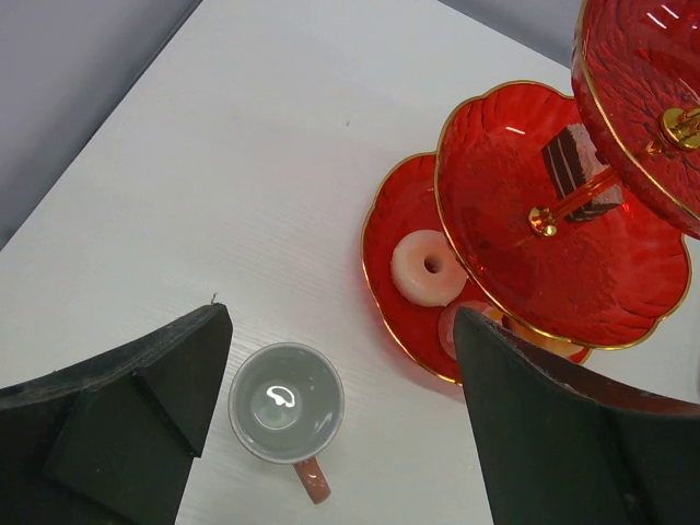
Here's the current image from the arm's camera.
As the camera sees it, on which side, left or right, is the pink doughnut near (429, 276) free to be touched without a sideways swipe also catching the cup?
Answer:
right
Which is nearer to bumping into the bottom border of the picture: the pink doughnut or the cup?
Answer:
the cup
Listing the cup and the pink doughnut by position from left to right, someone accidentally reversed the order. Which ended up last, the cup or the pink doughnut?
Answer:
the cup
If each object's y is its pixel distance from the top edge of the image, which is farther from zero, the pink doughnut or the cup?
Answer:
the cup
